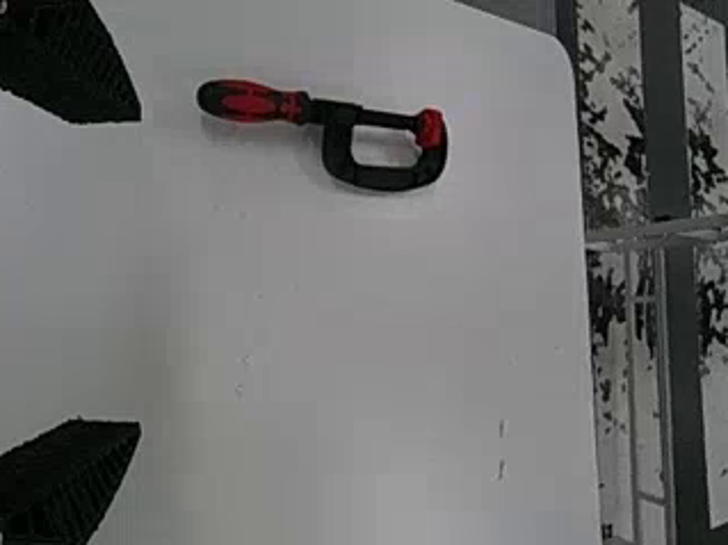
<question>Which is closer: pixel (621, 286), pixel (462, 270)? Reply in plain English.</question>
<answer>Pixel (462, 270) is in front.</answer>
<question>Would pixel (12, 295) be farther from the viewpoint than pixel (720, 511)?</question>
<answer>No</answer>
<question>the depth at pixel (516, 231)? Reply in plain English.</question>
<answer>It's 48.6cm away.</answer>
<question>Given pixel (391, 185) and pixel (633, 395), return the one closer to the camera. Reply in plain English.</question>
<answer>Pixel (391, 185) is closer to the camera.</answer>
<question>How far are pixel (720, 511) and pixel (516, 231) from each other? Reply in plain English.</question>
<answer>The distance is about 238.3cm.</answer>
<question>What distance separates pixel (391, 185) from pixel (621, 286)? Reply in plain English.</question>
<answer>It's about 176.3cm.</answer>
